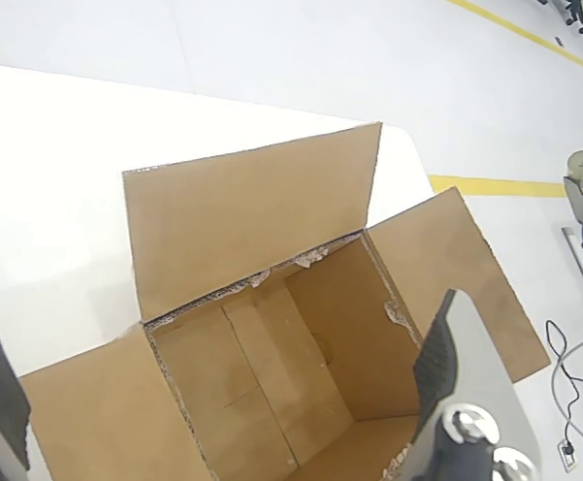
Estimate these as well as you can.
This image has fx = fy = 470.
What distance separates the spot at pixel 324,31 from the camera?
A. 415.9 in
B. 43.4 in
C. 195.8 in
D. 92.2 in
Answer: D.
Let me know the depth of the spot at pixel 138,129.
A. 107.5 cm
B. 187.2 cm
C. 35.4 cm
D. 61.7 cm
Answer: D.
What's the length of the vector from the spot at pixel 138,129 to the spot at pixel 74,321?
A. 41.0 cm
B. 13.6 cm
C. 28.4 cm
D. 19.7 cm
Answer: C.
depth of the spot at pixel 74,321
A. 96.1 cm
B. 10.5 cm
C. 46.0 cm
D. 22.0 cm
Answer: C.
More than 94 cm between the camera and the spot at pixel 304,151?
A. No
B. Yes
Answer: A.
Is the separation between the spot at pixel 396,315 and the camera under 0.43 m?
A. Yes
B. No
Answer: B.
